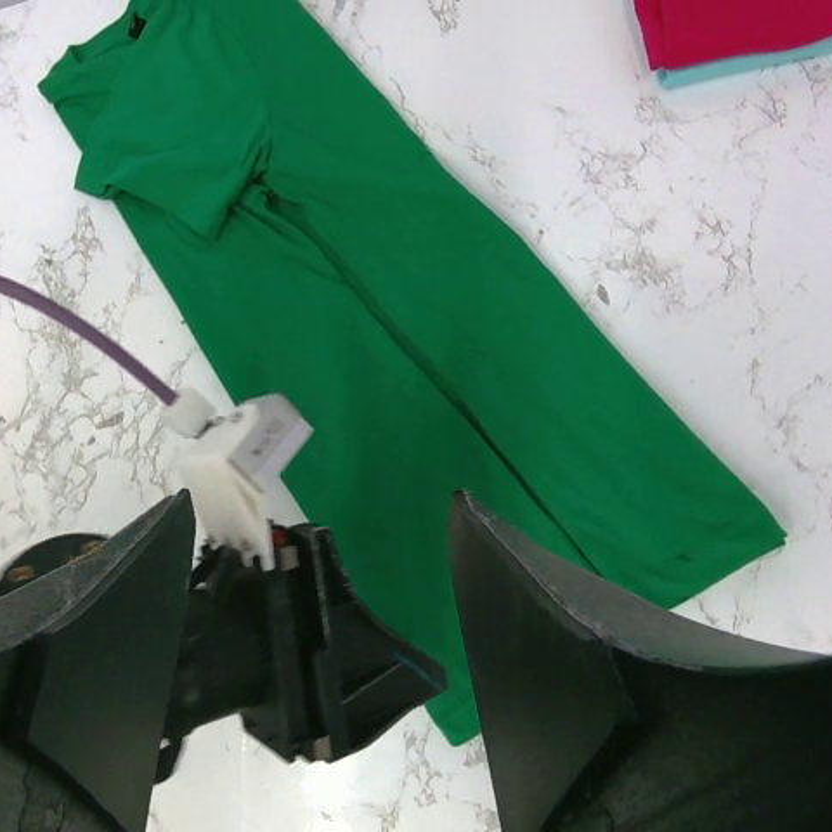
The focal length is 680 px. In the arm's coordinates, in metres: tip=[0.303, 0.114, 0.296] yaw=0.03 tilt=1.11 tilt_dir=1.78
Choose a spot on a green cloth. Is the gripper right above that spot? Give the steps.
Green cloth: at (342, 281)
Spot straight below the gripper: (479, 545)
Offset right in the picture ≈ -0.082 m
Offset up in the picture ≈ 0.180 m
Picture right, in the arm's axes = (cos(yaw), sin(yaw)) = (cos(0.03), sin(0.03)) = (1.000, 0.030)
Picture up, in the arm's axes = (-sin(yaw), cos(yaw)) = (-0.030, 1.000)
Move = offset right * picture right + offset up * picture up = -0.082 * (1.000, 0.030) + 0.180 * (-0.030, 1.000) = (-0.087, 0.178) m
Goal = tip + move = (0.303, 0.114) + (-0.087, 0.178) = (0.216, 0.292) m
Distance to move = sqrt((-0.087)^2 + 0.178^2) = 0.198 m
Lined up (within 0.02 m)? 0.198 >= 0.02, so no
